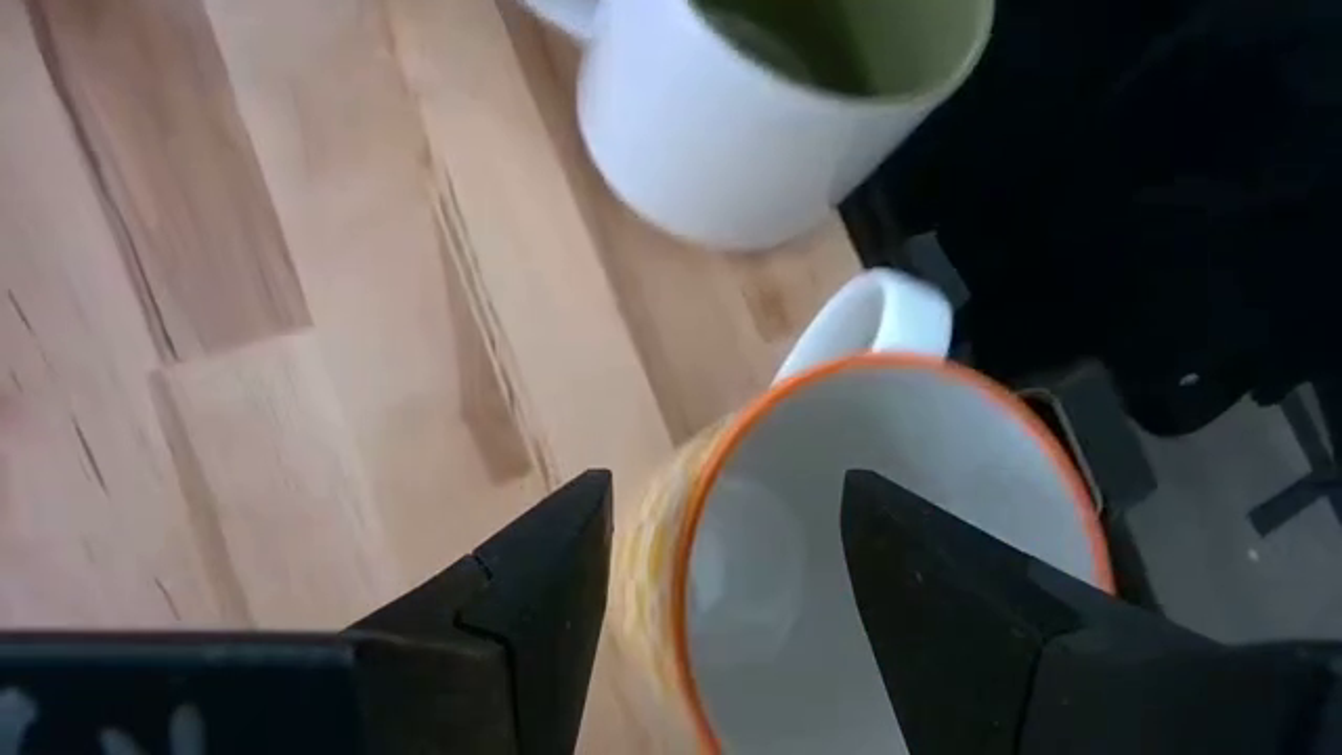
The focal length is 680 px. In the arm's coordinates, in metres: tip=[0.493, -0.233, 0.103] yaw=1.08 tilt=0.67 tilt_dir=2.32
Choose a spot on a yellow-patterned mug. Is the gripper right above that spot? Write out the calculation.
Yellow-patterned mug: pixel (787, 556)
Where the gripper would land: (624, 539)
Offset right in the image ≈ 0.054 m
Offset up in the image ≈ -0.005 m
Image right, in the arm's axes = (cos(yaw), sin(yaw)) = (cos(1.08), sin(1.08)) = (0.471, 0.882)
Image up, in the arm's axes = (-sin(yaw), cos(yaw)) = (-0.882, 0.471)
Move = offset right × image right + offset up × image up = 0.054 × (0.471, 0.882) + (-0.005) × (-0.882, 0.471) = (0.030, 0.045) m
New position = tip + move = (0.493, -0.233) + (0.030, 0.045) = (0.523, -0.188) m
Length of the move = √(0.030² + 0.045²) = 0.054 m
Lined up (within 0.02 m)? 0.054 ≥ 0.02, so no
